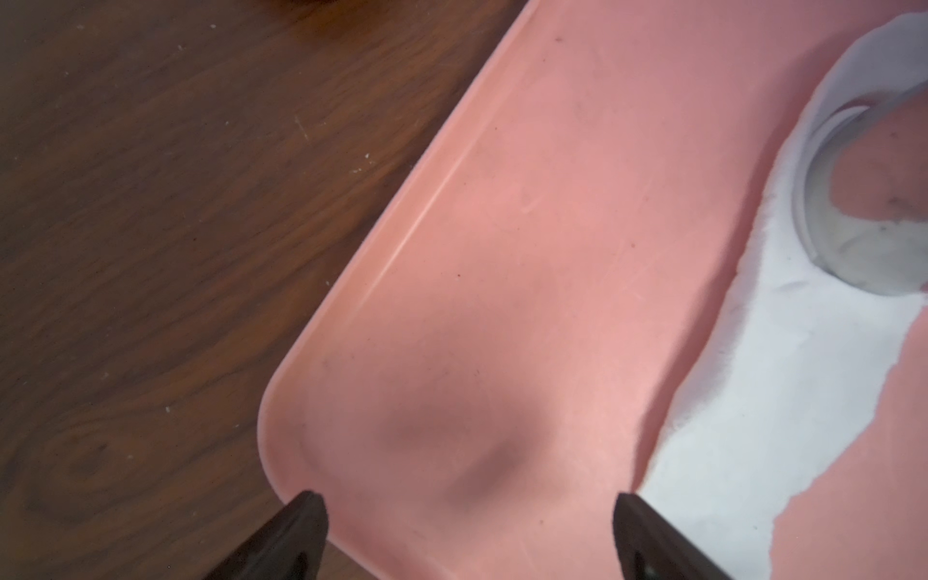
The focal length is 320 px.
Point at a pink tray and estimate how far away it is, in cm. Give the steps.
Pixel: (487, 361)
Edge pixels: (419, 163), (713, 322)
Size in the image = √((713 - 419)² + (322 - 163)²) = 334 px
Physical size ≈ 12.9 cm
Depth = focal length × physical size / size in the image = 320 × 12.9 / 334 = 12.4 cm
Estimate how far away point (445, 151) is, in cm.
12.5
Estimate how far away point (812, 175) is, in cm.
12.0
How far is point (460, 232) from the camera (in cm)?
12.7
